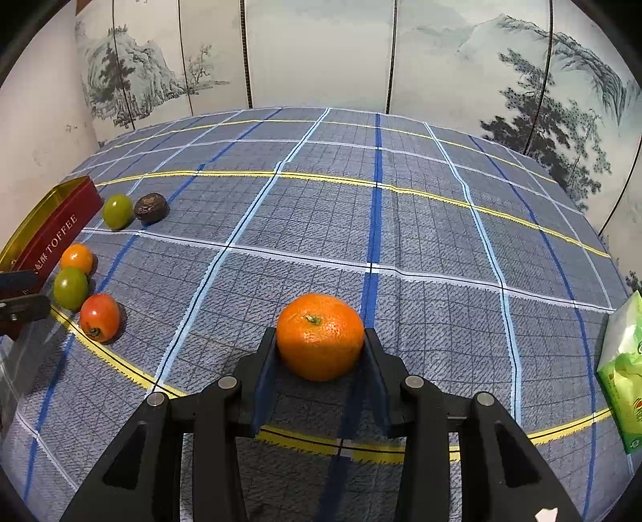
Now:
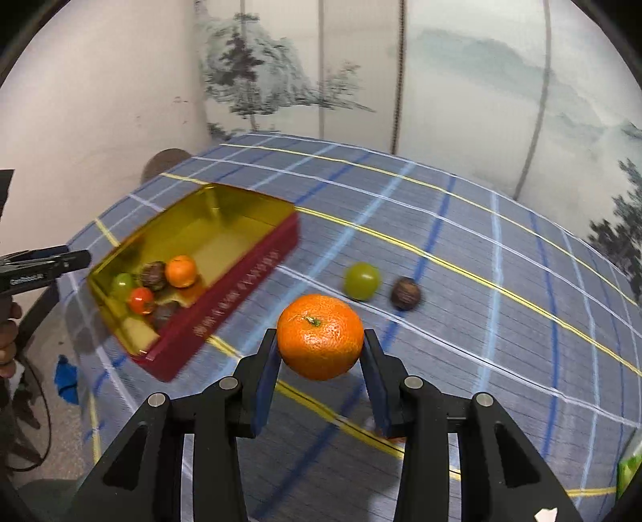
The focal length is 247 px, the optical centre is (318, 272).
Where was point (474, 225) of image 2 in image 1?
[278, 135]
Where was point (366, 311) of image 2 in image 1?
[120, 235]
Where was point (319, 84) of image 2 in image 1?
[184, 74]
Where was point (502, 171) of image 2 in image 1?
[364, 99]
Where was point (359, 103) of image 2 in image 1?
[216, 80]
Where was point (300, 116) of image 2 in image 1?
[172, 109]
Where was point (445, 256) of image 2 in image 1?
[219, 168]
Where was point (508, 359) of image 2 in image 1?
[268, 236]
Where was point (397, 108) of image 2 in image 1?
[247, 72]
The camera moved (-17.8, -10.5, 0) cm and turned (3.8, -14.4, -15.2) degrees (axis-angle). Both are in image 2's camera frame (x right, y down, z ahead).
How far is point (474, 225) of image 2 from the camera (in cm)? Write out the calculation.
Match in image 1: (278, 135)
Lens distortion: too large to triangulate
Depth ≈ 33.9 cm
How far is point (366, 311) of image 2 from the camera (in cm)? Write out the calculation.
Match in image 1: (120, 235)
Lens distortion: too large to triangulate
Depth ≈ 23.3 cm
